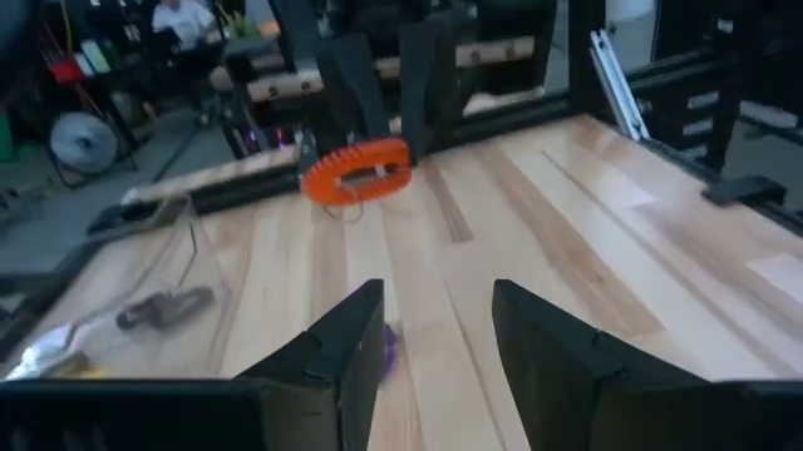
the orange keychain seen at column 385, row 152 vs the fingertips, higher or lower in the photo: Higher.
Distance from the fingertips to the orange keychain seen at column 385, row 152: 4 inches.
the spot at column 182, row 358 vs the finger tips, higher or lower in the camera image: Lower.
